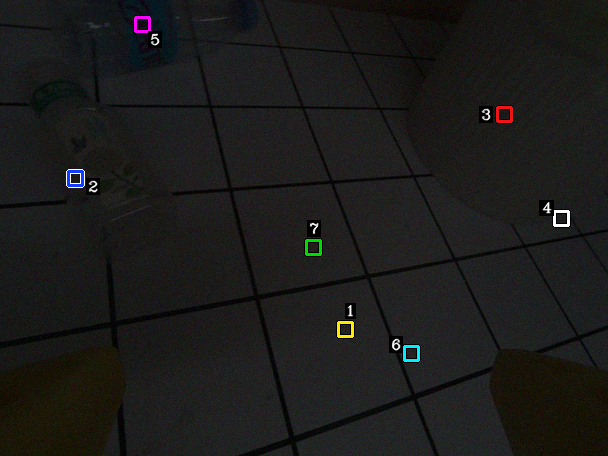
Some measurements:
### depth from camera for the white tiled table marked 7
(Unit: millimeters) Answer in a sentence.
The white tiled table marked 7 has a depth from the camera of 324 millimetres.

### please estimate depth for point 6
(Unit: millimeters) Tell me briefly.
Point 6 is at a depth of 301 millimetres.

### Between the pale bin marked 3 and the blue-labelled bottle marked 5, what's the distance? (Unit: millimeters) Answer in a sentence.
The pale bin marked 3 and the blue-labelled bottle marked 5 sit about 315 millimetres from each other.

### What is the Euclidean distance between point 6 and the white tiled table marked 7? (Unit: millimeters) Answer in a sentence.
A string stretched from point 6 to the white tiled table marked 7 would measure 117 millimetres.

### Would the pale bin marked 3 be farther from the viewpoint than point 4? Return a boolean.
False

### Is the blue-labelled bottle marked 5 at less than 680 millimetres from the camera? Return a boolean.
True

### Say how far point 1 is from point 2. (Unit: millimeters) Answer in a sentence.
The segment joining point 1 and point 2 has a length of 217 millimetres.

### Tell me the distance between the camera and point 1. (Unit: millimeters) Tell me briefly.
The distance from the camera to point 1 is 295 millimetres.

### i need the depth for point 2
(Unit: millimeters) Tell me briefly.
The camera sees point 2 at a depth of 234 millimetres.

